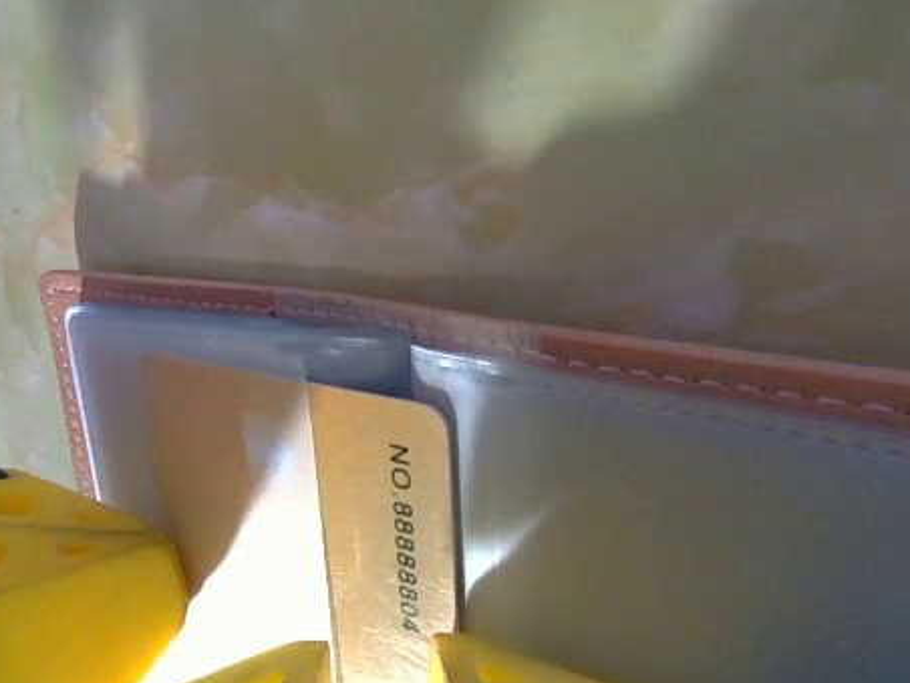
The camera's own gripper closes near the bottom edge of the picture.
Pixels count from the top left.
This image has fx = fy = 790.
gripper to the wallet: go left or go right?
right

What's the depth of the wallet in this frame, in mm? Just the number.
72

